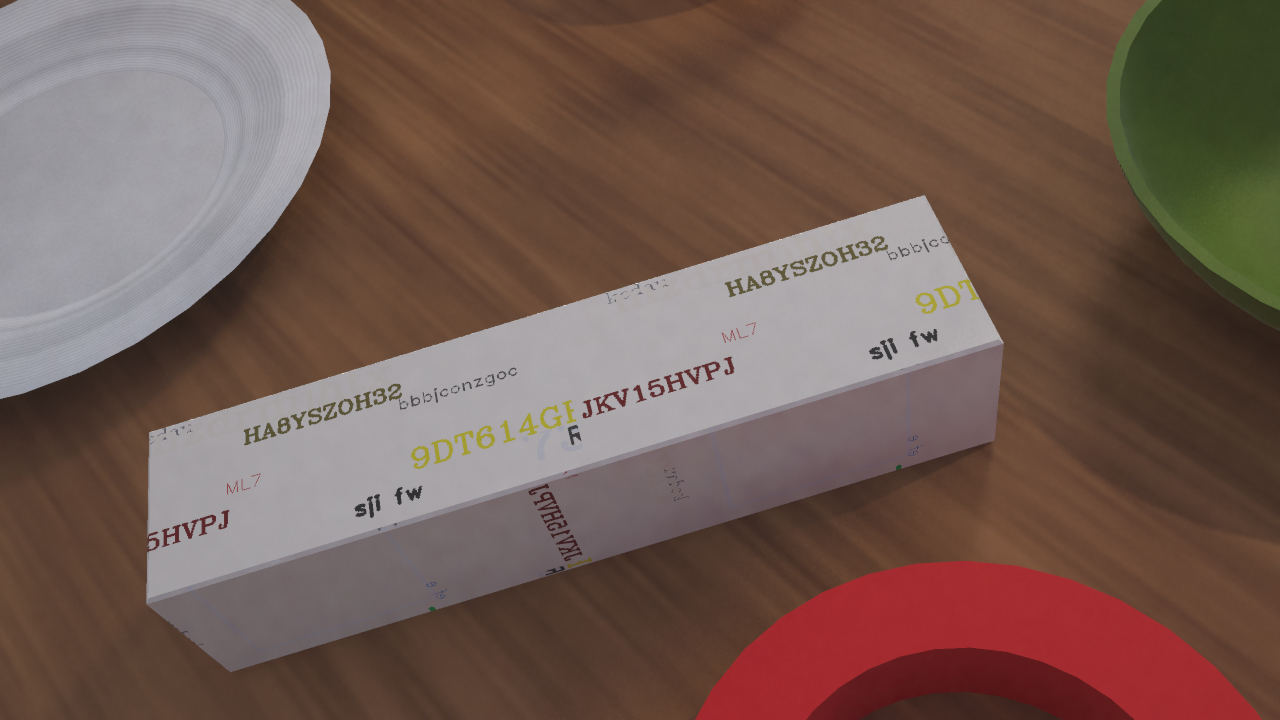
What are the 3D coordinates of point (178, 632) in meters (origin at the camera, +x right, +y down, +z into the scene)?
(-0.111, 0.066, 0.294)

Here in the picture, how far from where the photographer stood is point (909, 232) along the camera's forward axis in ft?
0.890

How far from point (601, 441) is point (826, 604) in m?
0.056

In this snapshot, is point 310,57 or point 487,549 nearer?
point 487,549

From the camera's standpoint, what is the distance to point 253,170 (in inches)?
14.50

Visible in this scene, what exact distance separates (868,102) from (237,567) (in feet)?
0.703

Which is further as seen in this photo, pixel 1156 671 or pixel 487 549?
pixel 487 549

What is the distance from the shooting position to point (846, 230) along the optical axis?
0.902ft

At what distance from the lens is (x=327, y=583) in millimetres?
263

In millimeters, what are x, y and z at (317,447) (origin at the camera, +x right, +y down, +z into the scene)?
(-71, 19, 267)

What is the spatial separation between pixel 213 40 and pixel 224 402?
146 mm

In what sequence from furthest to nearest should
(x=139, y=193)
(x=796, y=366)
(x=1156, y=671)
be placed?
1. (x=139, y=193)
2. (x=796, y=366)
3. (x=1156, y=671)

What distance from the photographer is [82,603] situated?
304 mm

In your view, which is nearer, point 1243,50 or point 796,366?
point 796,366

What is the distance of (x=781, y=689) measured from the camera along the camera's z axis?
234mm

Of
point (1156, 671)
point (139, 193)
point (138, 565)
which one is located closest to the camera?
point (1156, 671)

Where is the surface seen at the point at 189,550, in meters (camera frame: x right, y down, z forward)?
(-0.095, 0.040, 0.258)

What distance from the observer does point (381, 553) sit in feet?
0.849

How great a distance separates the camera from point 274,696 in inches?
11.00

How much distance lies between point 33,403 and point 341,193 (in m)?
0.106

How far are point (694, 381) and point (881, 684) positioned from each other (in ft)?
0.236

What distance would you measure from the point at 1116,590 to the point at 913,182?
0.125m

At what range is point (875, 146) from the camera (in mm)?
342
